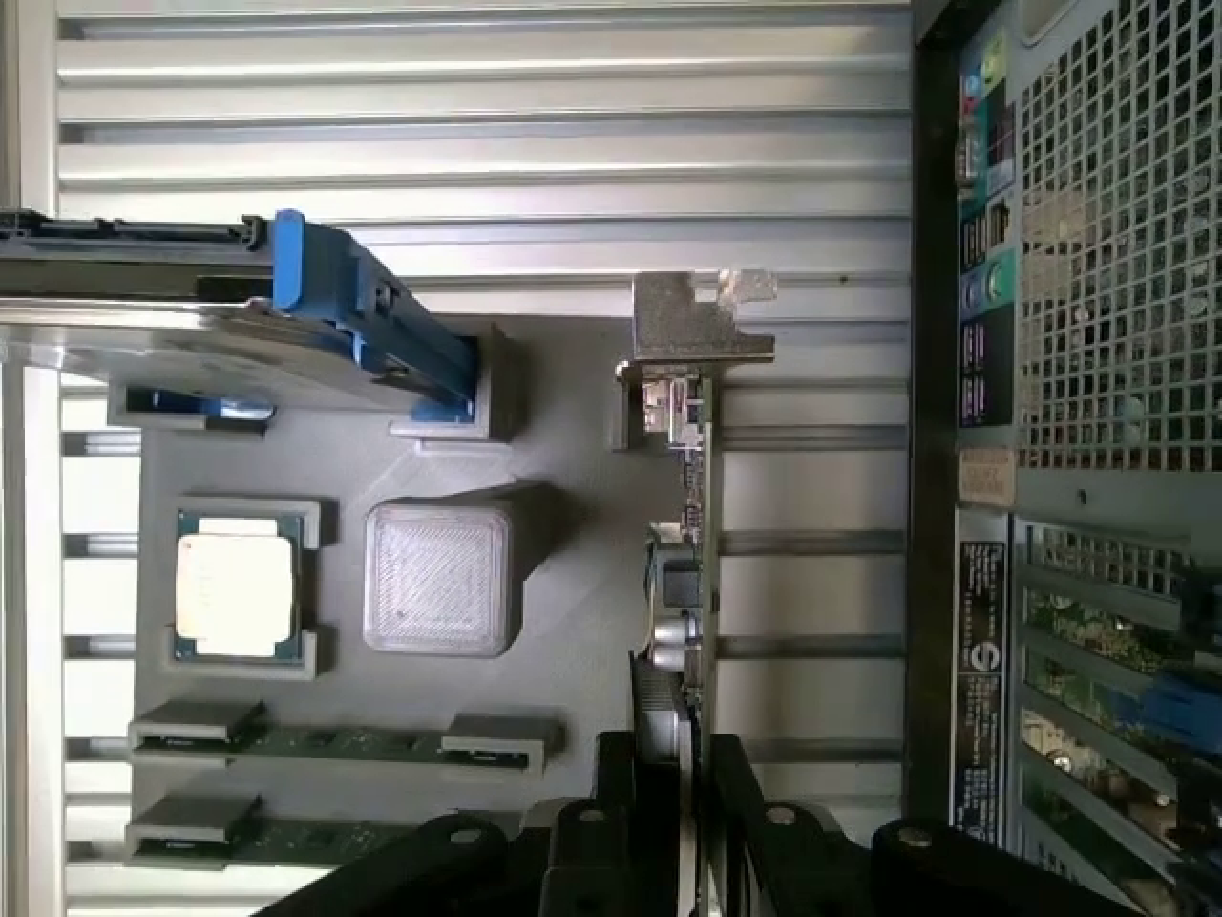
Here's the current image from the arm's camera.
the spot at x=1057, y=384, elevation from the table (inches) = 3.0
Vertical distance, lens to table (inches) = 10.9
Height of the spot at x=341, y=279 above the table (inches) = 6.1
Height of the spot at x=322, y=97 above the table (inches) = 0.0
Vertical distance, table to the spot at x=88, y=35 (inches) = 0.0
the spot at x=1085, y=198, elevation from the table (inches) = 3.5
